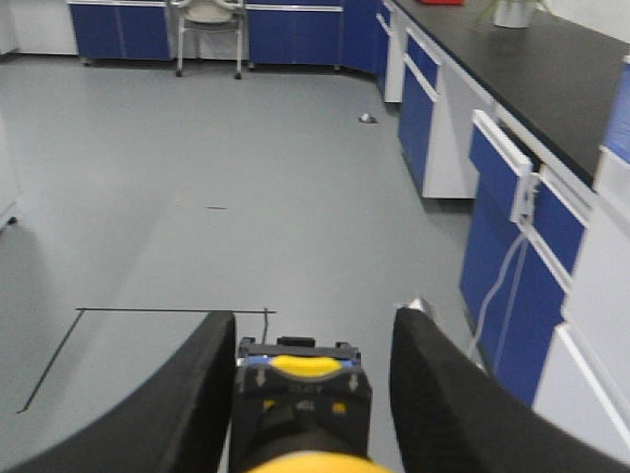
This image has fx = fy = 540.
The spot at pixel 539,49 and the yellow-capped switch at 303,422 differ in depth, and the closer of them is the yellow-capped switch at 303,422.
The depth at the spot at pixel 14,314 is 175cm.
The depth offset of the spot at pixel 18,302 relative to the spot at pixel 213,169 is -98cm.
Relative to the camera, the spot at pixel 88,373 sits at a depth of 154cm.
